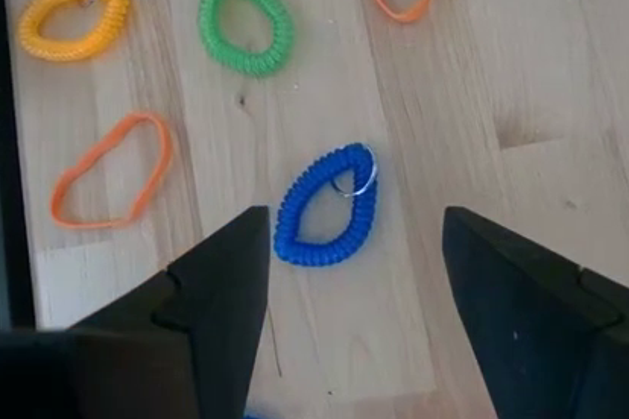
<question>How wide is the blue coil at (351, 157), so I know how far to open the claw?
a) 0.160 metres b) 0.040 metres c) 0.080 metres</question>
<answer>b</answer>
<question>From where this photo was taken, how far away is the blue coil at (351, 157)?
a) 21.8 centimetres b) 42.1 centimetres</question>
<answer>a</answer>
